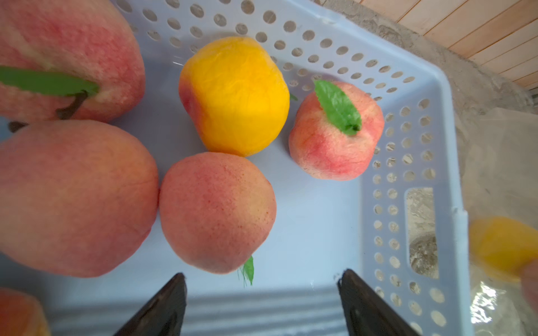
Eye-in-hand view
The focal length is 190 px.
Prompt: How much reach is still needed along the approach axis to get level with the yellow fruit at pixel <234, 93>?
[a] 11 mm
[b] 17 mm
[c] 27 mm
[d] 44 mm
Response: d

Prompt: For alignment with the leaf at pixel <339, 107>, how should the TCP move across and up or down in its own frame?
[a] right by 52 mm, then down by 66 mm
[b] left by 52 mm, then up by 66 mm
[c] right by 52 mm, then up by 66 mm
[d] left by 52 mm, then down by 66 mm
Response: c

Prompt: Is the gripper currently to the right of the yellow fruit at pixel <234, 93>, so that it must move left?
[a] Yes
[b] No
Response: a

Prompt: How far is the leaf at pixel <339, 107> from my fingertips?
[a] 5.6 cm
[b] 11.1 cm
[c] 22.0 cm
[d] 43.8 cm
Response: b

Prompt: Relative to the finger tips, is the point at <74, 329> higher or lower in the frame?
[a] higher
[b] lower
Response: b

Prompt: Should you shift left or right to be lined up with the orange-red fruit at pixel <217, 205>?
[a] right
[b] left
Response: b

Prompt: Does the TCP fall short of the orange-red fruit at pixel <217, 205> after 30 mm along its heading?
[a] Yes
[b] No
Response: b

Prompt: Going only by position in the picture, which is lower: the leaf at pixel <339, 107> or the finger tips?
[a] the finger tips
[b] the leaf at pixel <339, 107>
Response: a

